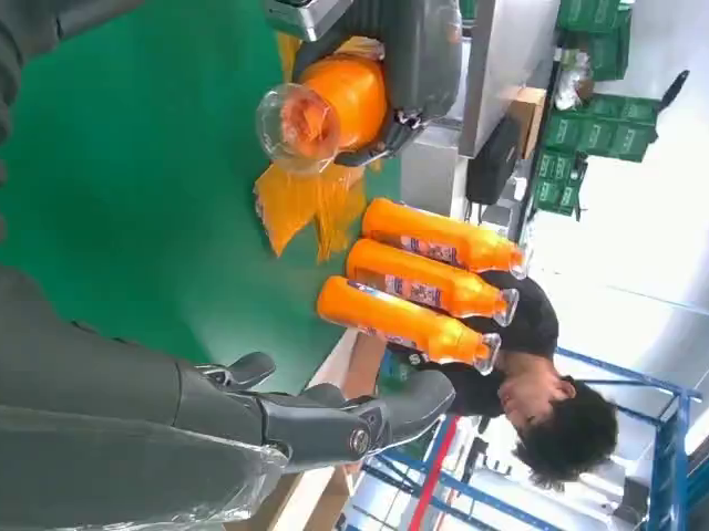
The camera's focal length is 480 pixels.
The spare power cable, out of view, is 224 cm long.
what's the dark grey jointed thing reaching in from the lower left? a robot arm and hand
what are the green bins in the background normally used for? storing and sorting small parts
Range to the spot at x=579, y=464 (centimetres)? 104
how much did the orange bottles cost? Can't tell the price from the photo.
Does the spot at x=542, y=440 lie beyond 300 cm of the camera? No.
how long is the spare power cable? 224 cm
